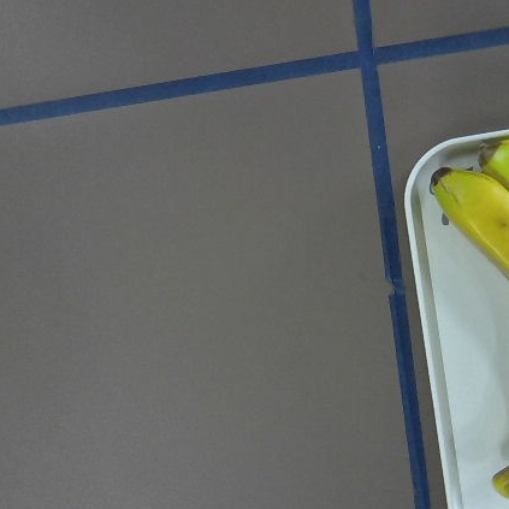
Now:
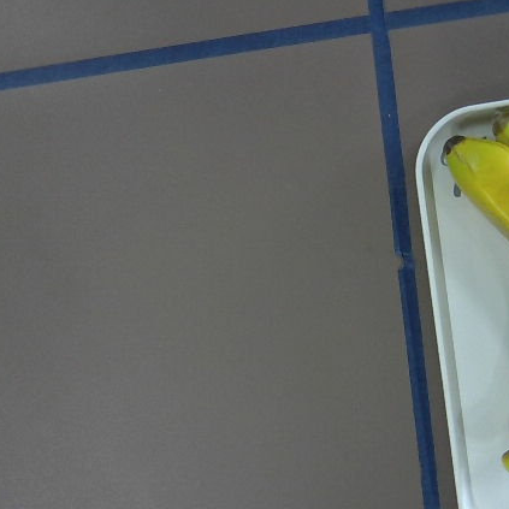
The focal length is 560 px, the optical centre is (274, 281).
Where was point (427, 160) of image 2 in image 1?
[416, 190]
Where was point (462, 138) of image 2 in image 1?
[449, 170]
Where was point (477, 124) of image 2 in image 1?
[464, 155]
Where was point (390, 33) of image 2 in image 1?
[379, 67]
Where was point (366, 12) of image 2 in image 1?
[355, 48]
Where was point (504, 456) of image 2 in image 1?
[495, 478]
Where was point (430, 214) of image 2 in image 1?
[419, 243]
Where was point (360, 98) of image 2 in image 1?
[350, 130]
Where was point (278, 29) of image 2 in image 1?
[270, 65]
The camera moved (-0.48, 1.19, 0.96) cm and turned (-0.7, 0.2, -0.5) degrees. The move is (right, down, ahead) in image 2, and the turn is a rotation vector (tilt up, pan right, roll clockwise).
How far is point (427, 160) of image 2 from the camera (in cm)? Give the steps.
Match in image 1: (416, 190)
Lens distortion: small
Without the rotation = (416, 190) rotated by (0.7, -0.2, 0.5) degrees = (415, 184)
Parallax in y = 184 - 160 = 24 px
Pixels from centre = 184 - 281 = -97 px
Depth = (focal length * move down - pixels from centre * move ahead) / parallax = (560 * 1.19 - (-97) * 0.96) / 24 = (666.4 - (-93.12)) / 24 = 759.52 / 24 = 31.6 cm
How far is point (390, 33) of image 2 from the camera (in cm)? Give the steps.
Match in image 1: (379, 67)
Lens distortion: small
Without the rotation = (379, 67) rotated by (0.7, -0.2, 0.5) degrees = (379, 60)
Parallax in y = 60 - 33 = 27 px
Pixels from centre = 60 - 281 = -221 px
Depth = (focal length * move down - pixels from centre * move ahead) / parallax = (560 * 1.19 - (-221) * 0.96) / 27 = (666.4 - (-212.16)) / 27 = 878.56 / 27 = 32.5 cm
